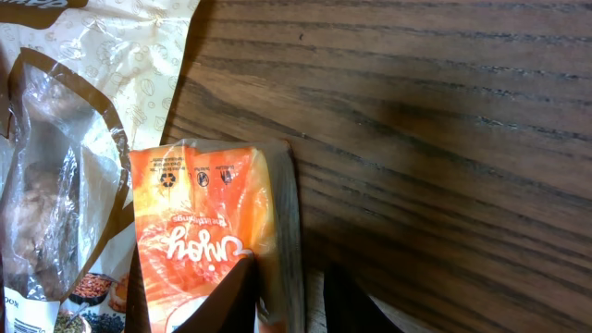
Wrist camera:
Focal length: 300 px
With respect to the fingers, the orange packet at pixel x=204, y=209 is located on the left.
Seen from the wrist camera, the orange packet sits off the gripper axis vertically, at 0.7 in up.
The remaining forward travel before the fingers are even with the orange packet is 0.3 in.
